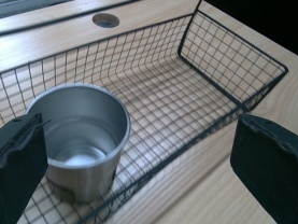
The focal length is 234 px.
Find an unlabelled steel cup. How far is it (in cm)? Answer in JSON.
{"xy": [82, 140], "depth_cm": 24.7}
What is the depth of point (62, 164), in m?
0.168
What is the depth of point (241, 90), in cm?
34.9
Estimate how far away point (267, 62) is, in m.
0.407
